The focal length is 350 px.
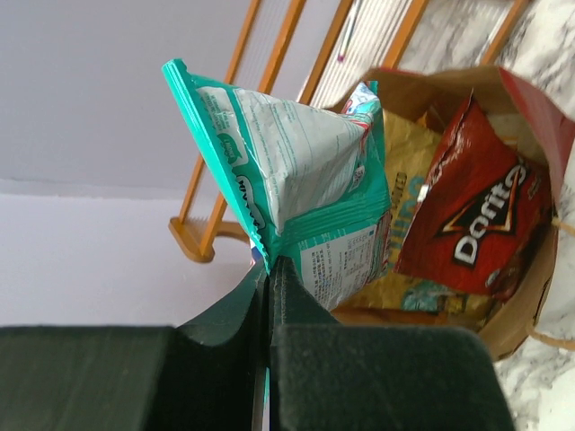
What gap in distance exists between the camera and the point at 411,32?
0.420 m

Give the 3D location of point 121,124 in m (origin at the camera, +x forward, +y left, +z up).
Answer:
(0.630, 0.305, 0.173)

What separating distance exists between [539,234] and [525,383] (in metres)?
0.195

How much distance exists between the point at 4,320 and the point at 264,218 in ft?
1.457

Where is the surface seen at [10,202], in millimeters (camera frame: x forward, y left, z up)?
(562, 453, 29)

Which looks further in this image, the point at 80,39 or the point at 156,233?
the point at 156,233

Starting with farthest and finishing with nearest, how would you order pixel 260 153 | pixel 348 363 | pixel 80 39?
pixel 80 39
pixel 260 153
pixel 348 363

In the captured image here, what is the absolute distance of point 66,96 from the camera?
0.558m

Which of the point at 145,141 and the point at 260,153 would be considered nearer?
the point at 260,153

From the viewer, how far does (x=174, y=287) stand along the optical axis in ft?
1.851

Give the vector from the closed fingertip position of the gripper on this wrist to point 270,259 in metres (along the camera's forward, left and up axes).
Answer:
(-0.024, 0.000, 0.004)

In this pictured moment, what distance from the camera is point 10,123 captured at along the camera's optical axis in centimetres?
53.7

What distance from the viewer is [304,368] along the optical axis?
31 millimetres

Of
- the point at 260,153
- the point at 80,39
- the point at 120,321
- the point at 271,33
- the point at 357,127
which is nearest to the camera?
the point at 260,153

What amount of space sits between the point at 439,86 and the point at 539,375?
1.219 ft

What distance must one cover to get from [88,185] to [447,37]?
0.677 metres

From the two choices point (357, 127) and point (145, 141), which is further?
point (145, 141)

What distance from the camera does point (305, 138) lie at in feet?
0.414

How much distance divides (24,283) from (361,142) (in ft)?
1.626

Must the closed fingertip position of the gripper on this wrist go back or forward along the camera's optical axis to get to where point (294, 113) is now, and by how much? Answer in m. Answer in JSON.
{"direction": "back", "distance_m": 0.022}

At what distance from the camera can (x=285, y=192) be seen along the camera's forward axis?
119 millimetres

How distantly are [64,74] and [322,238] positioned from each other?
1.911 ft

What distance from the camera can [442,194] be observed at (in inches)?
12.58

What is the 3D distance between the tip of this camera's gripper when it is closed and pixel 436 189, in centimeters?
21.9

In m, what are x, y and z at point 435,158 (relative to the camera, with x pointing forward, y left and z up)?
(0.317, -0.131, 0.056)

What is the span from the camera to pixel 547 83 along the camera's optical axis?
44.6 centimetres

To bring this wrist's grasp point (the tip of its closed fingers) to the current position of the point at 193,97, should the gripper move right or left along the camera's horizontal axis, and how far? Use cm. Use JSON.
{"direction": "left", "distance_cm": 2.2}
